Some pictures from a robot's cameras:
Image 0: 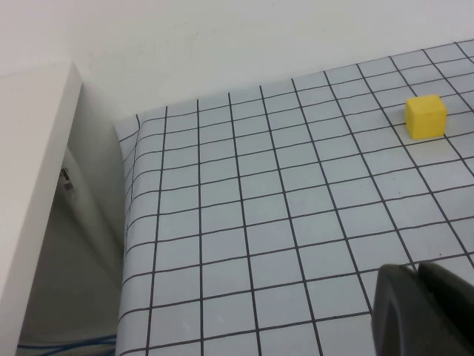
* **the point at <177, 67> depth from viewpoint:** 71 cm
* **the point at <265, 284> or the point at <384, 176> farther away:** the point at <384, 176>
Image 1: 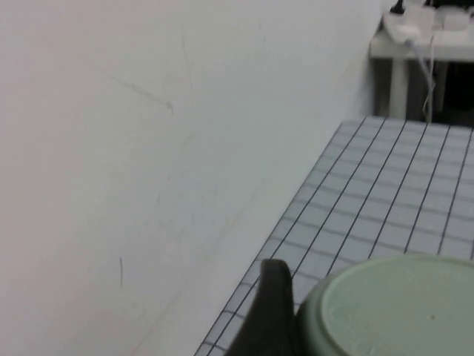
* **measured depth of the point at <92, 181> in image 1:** 34 cm
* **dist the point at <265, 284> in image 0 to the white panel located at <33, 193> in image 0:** 26 cm
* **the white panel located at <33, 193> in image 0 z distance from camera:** 47 cm
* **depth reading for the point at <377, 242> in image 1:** 67 cm
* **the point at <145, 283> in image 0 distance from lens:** 48 cm
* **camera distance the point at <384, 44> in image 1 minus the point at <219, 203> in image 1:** 39 cm
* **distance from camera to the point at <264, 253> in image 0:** 48 cm
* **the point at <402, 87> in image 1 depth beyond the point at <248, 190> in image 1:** 39 cm
